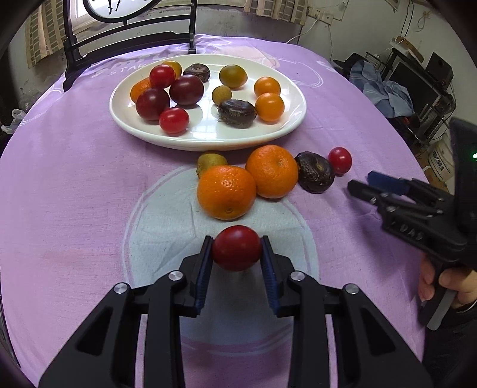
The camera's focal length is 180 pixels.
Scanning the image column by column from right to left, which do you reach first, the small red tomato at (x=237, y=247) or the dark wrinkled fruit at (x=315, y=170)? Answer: The dark wrinkled fruit.
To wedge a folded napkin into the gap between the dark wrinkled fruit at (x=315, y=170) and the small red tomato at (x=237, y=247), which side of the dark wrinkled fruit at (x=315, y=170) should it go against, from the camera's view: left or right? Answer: Left.
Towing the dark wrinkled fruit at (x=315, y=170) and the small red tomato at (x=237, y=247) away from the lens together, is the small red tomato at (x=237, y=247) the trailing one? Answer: Yes.
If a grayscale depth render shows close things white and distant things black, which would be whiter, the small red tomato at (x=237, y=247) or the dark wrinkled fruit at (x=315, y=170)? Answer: The small red tomato.
